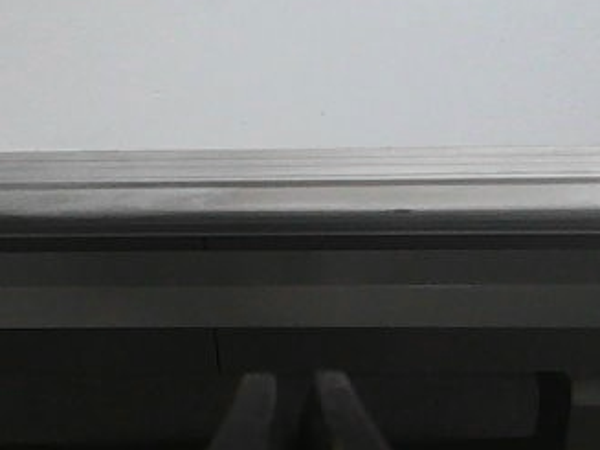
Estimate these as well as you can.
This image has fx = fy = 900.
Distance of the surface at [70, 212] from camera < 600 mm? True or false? true
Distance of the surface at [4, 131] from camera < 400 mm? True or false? true
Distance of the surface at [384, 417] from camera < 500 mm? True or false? true
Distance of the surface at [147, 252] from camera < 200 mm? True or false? false
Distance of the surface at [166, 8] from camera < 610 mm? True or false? true
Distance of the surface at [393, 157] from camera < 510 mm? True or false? true
